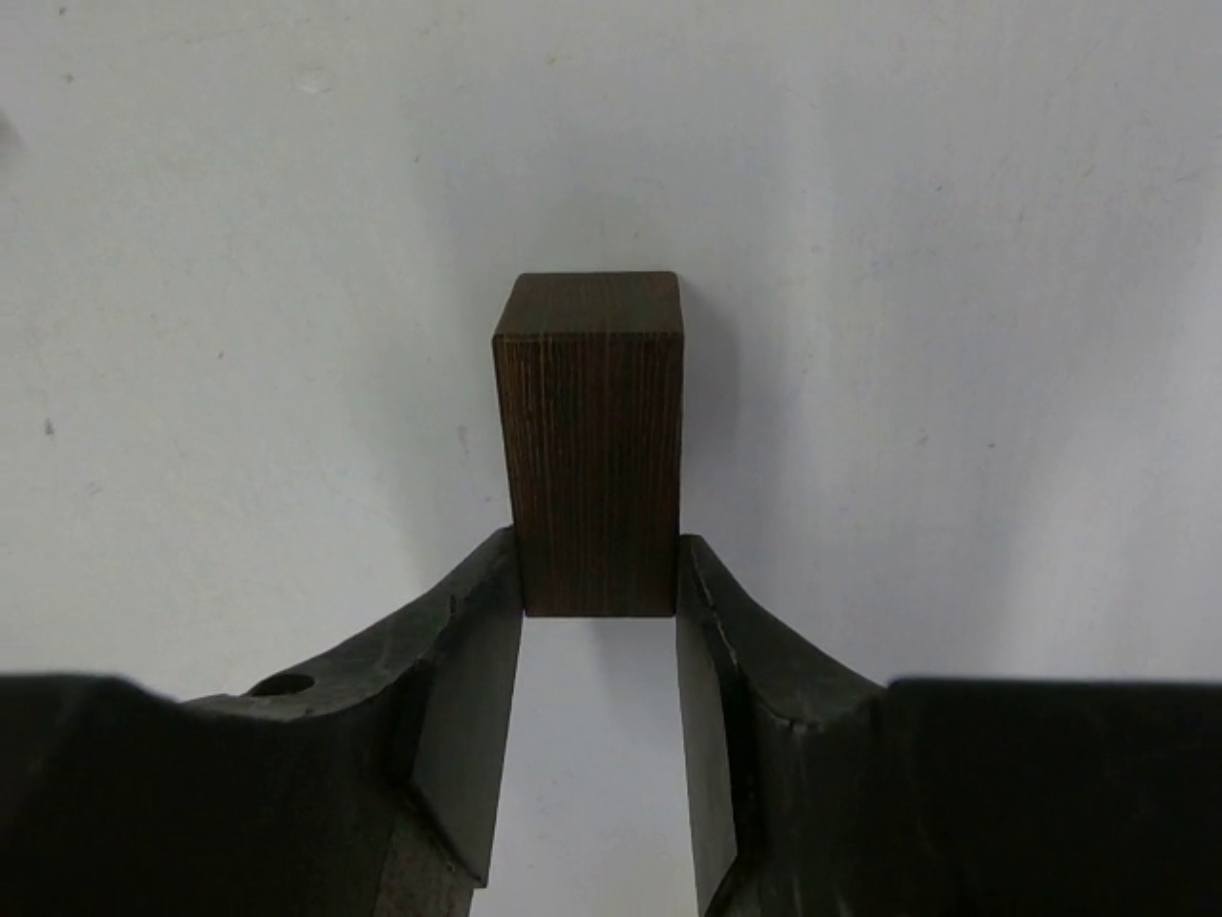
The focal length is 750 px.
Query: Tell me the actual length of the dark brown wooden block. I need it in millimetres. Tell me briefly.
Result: Roughly 65 millimeters.
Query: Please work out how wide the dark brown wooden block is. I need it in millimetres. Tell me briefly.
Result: Around 29 millimeters, I'd say.
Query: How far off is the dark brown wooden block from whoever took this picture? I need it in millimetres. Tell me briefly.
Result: Somewhere near 117 millimeters.
